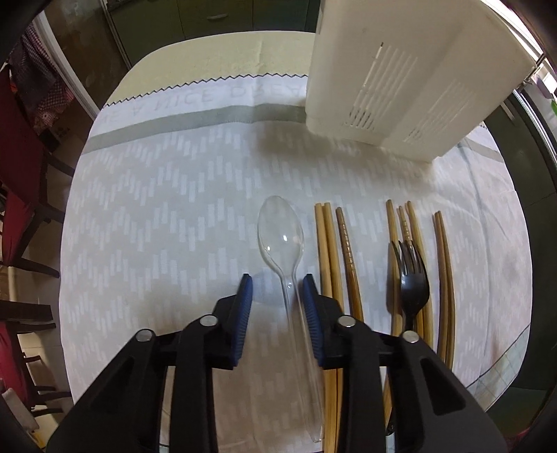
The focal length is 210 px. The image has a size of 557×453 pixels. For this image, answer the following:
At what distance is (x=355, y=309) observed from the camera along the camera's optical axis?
12.5cm

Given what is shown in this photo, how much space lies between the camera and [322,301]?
0.093 meters

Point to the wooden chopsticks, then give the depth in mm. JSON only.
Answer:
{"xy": [331, 251], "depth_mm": 134}

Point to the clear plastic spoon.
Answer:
(284, 244)

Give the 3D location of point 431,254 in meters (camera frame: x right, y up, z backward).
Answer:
(0.124, -0.021, -0.139)

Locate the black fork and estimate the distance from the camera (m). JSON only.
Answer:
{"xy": [413, 279], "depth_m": 0.121}

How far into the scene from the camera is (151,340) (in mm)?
62

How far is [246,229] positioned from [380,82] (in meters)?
0.129

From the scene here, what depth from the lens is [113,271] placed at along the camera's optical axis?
0.124 m

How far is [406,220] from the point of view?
145mm

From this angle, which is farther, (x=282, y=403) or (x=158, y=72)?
(x=158, y=72)

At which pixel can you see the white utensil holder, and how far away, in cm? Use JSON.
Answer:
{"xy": [400, 87], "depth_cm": 9.5}

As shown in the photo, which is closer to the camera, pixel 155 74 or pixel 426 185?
pixel 426 185

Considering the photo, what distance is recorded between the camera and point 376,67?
3.42 inches

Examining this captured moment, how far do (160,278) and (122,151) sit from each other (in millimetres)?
127

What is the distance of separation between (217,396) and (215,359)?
3.08 inches

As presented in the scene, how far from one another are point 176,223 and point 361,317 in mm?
138

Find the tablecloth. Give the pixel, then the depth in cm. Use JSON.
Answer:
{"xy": [157, 209], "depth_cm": 13.8}

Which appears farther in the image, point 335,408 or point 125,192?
point 125,192

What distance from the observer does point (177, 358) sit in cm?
5.6

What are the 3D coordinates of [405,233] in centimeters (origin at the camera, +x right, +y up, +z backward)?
(9.8, -0.3, -14.1)

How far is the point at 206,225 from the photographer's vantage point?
137 mm
